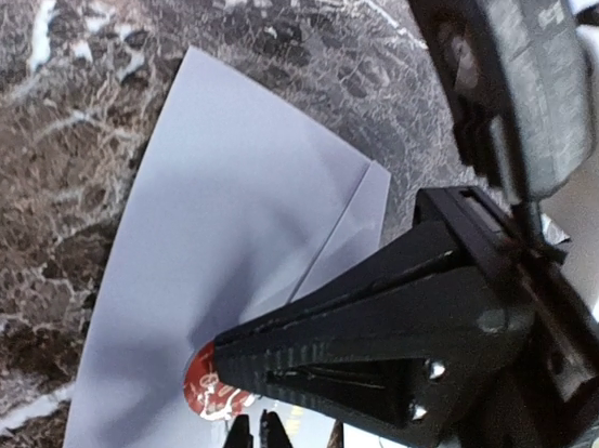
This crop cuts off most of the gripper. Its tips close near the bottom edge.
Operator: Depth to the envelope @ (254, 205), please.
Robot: Maybe 12.7 cm.
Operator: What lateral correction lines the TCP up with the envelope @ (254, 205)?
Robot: From here, 0.1 cm left.
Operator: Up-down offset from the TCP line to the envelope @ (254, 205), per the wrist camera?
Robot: Approximately 4.3 cm up.
